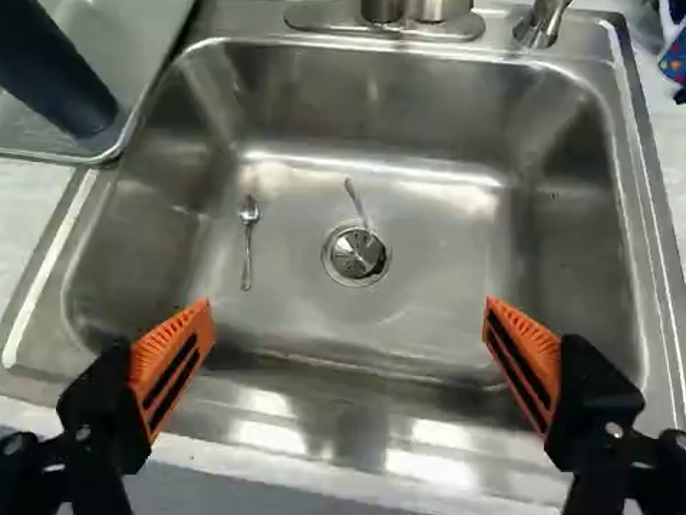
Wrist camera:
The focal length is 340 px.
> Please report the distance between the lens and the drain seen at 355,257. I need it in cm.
Roughly 56.5 cm from the viewpoint.
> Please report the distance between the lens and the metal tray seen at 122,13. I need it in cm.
Roughly 48.6 cm from the viewpoint.
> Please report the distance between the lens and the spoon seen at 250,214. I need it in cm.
Roughly 57.9 cm from the viewpoint.
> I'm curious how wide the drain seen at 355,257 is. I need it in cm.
I'd put it at 10.9 cm.
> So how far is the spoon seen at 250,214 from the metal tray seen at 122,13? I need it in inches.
13.4 in or so.
